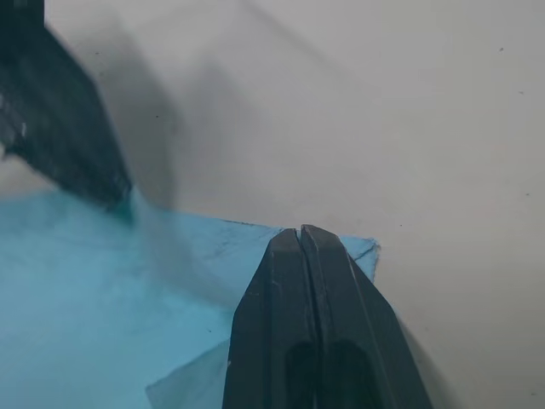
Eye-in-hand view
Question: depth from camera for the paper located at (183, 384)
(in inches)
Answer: Roughly 3 inches

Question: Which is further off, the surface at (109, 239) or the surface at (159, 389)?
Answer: The surface at (109, 239)

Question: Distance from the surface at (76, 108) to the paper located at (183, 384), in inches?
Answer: Roughly 3 inches

